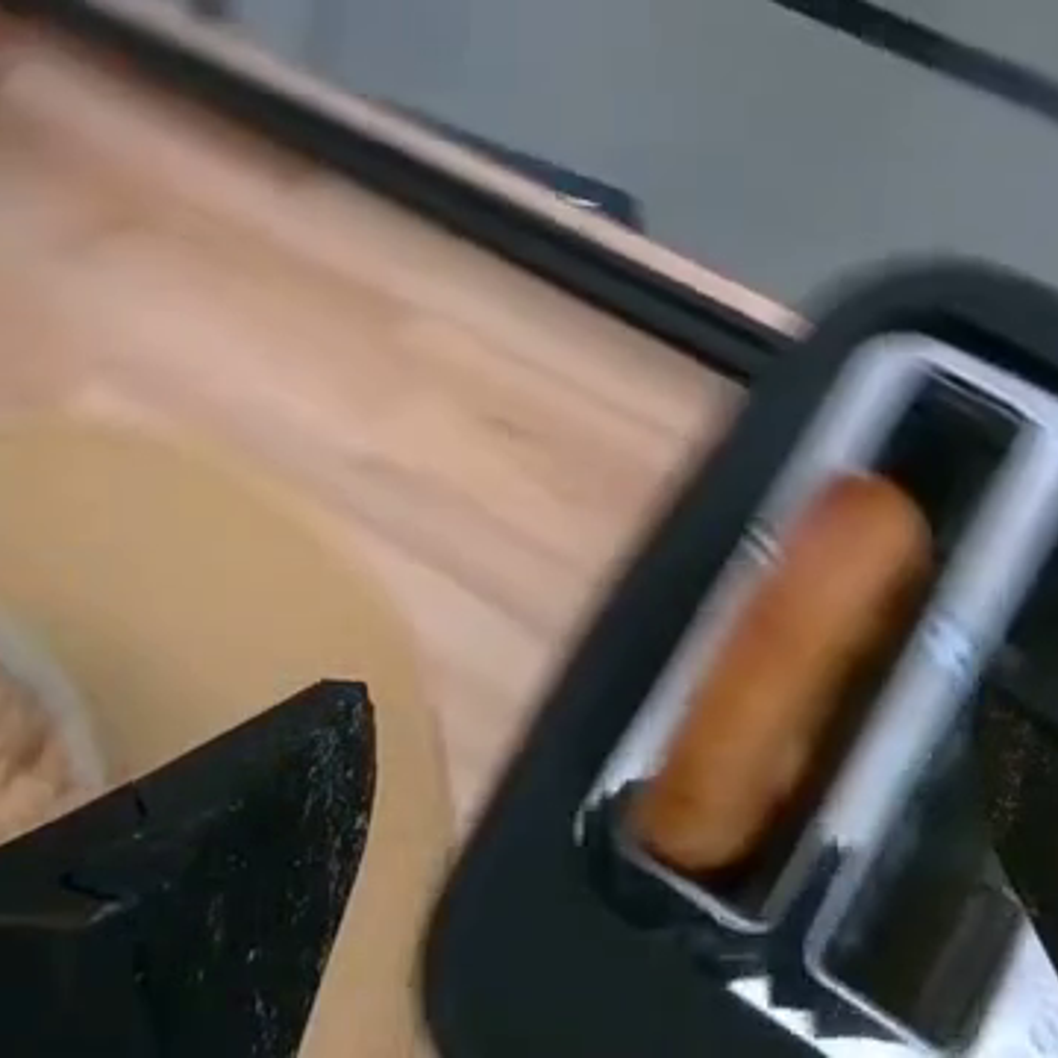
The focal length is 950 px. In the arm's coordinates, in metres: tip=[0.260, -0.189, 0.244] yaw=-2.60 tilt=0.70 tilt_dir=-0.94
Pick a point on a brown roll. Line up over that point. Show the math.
Brown roll: pixel (786, 674)
Going straight down, the gripper lands at: (683, 771)
Gap right in the picture ~ 0.020 m
Gap up in the picture ~ 0.018 m
Picture right, in the arm's axes = (cos(yaw), sin(yaw)) = (cos(-2.60), sin(-2.60)) = (-0.857, -0.516)
Picture up, in the arm's axes = (-sin(yaw), cos(yaw)) = (0.516, -0.857)
Move = gap right * picture right + gap up * picture up = 0.020 * (-0.857, -0.516) + 0.018 * (0.516, -0.857) = (-0.008, -0.026) m
New position = tip + move = (0.260, -0.189) + (-0.008, -0.026) = (0.252, -0.215) m
Distance to move = sqrt((-0.008)**2 + (-0.026)**2) = 0.027 m
Lined up before the move (within 0.02 m)? 0.027 >= 0.02, so no
